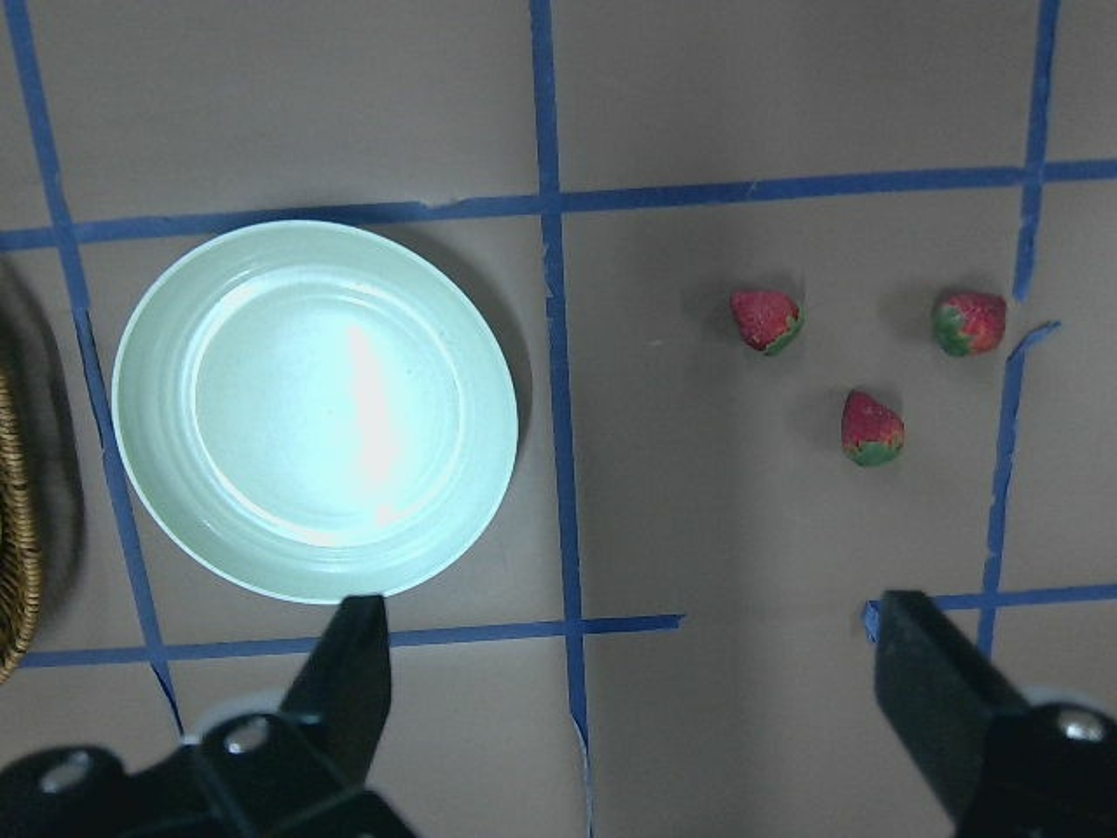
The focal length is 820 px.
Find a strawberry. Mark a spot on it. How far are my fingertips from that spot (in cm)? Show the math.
Where the fingertips would meet: pixel (631, 614), depth ≈ 15.9 cm
Strawberry: pixel (770, 318), depth ≈ 39.3 cm
Forward = object depth - fingertip depth = 39.3 - 15.9 = 23.4 cm
Right of the fingertips ≈ 8.4 cm
Down from the fingertips ≈ -8.6 cm
Straight-line distance = sqrt(forward^2 + right^2 + down^2) = sqrt(23.4^2 + 8.4^2 + (-8.6)^2) = 26.3 cm
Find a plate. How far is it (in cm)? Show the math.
Position in the image: (316, 400)
Edge pixels: (114, 412), (515, 412)
Size in pixels = 515 - 114 = 401 px
Real size ≈ 19.8 cm
Distance from the camera = focal length * real size / size in pixels = 820 * 19.8 / 401 = 40.5 cm
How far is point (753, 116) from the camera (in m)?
0.390
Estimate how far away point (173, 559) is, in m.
0.446
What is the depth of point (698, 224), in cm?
40.4
